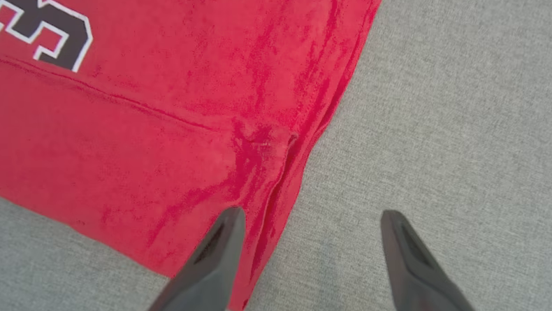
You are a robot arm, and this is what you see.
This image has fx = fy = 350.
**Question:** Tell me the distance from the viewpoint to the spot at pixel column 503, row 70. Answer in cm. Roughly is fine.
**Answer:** About 21 cm from the camera.

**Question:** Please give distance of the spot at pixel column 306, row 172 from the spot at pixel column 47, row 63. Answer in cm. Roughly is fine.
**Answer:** Around 16 cm, point to point.

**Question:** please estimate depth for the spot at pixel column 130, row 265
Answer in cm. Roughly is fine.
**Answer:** The depth is 19 cm.

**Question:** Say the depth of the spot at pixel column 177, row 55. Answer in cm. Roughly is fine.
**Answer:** The depth is 20 cm.

